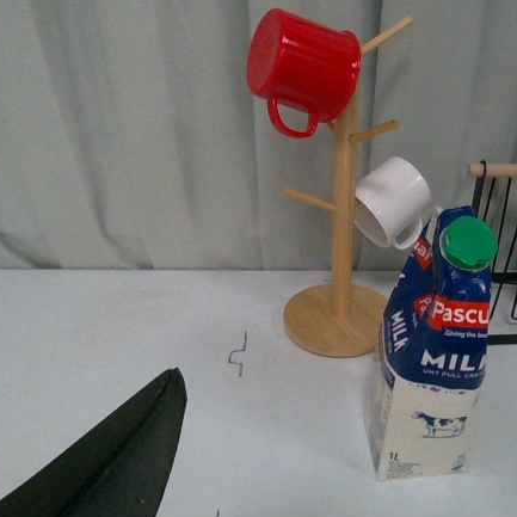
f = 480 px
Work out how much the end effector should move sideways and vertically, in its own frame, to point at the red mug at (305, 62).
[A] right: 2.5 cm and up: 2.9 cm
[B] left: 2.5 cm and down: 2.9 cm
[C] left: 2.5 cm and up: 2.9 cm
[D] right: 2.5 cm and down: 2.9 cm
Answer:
[C]
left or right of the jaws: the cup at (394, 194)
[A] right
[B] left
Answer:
[A]
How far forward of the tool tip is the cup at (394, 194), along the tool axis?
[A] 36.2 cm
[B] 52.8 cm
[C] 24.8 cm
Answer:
[A]
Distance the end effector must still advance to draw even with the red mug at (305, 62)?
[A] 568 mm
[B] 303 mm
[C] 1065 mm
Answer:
[B]
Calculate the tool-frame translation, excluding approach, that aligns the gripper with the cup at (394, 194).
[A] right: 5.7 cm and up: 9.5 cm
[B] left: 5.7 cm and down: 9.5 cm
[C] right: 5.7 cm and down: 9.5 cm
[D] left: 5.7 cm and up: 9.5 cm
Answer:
[C]
